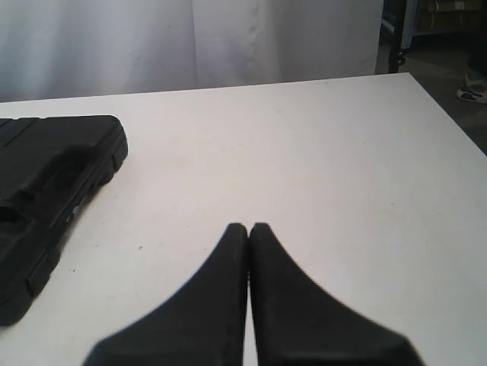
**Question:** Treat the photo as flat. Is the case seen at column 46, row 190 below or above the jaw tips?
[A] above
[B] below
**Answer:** A

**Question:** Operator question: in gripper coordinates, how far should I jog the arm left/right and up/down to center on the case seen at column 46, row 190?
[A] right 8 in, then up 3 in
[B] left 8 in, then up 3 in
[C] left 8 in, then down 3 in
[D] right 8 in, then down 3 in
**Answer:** C

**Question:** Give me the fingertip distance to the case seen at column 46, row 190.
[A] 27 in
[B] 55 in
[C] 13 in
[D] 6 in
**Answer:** C

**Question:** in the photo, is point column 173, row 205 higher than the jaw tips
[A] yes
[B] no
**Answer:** A

